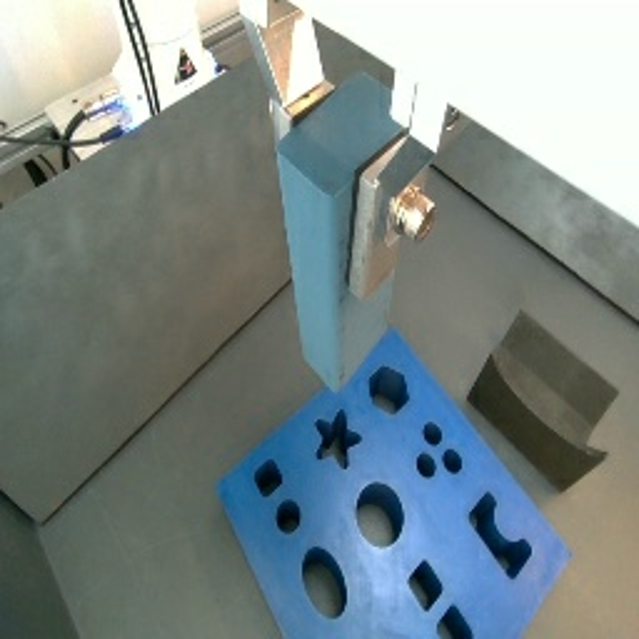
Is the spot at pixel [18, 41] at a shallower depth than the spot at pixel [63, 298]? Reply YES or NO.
NO
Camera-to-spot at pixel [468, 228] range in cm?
58 cm
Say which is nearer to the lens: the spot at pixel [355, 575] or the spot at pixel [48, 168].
the spot at pixel [355, 575]
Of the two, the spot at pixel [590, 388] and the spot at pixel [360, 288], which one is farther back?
the spot at pixel [590, 388]
